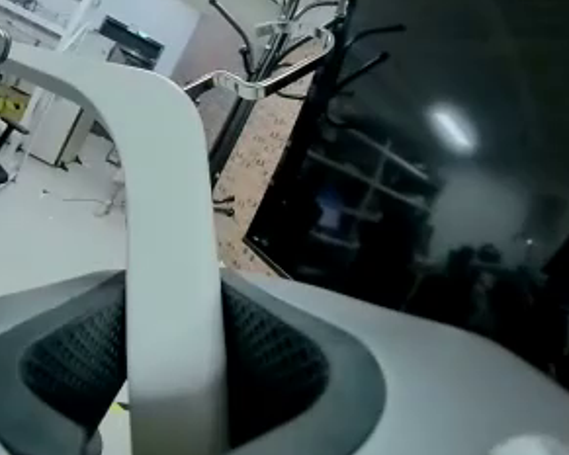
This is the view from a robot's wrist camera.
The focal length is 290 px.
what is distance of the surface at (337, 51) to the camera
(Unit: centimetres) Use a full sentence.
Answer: The surface at (337, 51) is at a depth of 60.4 cm.
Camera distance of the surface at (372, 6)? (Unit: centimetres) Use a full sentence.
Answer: The depth at the surface at (372, 6) is 53.9 cm.
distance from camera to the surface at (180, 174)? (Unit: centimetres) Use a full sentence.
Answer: The depth of the surface at (180, 174) is 10.1 cm.
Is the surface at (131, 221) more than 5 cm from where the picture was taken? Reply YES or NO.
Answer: YES
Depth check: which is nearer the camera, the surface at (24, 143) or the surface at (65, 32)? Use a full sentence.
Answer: Between the surface at (24, 143) and the surface at (65, 32), the lens is nearest to the surface at (65, 32).
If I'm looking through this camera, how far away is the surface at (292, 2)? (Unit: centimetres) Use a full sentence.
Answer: The distance from the camera to the surface at (292, 2) comes out to 58.3 cm.
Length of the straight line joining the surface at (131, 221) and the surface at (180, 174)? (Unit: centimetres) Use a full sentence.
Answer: From the surface at (131, 221) to the surface at (180, 174) it is 2.4 cm.
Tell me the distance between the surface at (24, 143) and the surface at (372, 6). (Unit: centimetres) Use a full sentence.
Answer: The straight-line distance between the surface at (24, 143) and the surface at (372, 6) is 254.4 cm.
